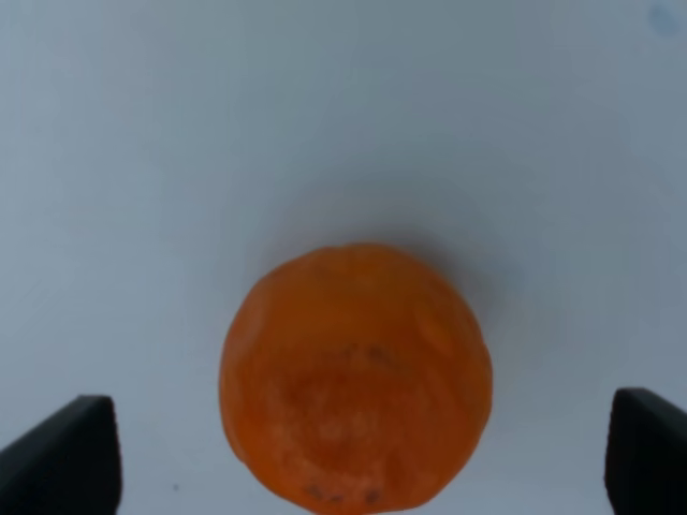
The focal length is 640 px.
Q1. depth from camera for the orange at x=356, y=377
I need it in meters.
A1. 0.157 m

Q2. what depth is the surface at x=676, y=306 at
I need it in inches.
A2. 8.1 in

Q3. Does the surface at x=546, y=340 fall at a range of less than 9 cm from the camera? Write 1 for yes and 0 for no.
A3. 0

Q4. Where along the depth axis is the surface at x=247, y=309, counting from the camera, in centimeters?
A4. 17.9 cm

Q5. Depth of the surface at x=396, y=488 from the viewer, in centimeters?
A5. 16.1 cm

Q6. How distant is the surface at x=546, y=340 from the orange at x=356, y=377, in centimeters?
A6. 8.1 cm

